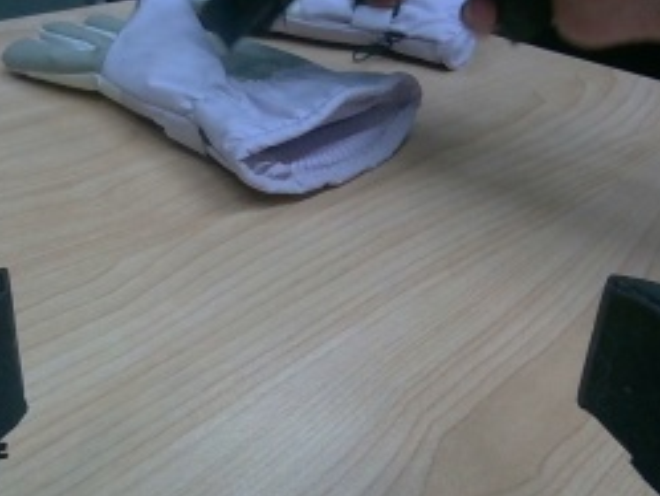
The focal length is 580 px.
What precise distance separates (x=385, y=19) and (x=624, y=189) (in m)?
0.197

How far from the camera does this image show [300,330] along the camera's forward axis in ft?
0.607

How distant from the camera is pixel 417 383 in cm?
17.3

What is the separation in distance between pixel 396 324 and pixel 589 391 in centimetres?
10.1

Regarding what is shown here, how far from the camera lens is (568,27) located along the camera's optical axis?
246mm

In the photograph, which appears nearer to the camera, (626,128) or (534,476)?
(534,476)

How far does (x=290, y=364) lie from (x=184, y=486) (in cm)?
5.0

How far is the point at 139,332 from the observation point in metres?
0.175

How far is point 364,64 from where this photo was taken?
1.309 ft

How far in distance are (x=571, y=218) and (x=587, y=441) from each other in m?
0.120

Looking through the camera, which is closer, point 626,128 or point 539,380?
point 539,380

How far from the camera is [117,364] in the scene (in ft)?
0.534

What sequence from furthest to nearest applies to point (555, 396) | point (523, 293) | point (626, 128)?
point (626, 128), point (523, 293), point (555, 396)

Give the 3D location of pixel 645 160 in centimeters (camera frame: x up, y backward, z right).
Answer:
(4.3, -31.2, 15.4)

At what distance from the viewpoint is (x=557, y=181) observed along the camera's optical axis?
11.24 inches

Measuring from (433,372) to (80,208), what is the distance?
154mm

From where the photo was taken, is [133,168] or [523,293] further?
[133,168]

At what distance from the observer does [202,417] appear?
0.152 m

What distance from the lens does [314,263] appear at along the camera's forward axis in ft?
0.706

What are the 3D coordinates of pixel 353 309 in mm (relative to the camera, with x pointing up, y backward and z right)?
(-21, -196, 7)

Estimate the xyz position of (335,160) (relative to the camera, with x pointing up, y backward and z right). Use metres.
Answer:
(0.039, -0.262, 0.001)

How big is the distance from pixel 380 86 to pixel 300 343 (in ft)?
0.476

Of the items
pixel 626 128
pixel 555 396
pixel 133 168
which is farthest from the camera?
pixel 626 128
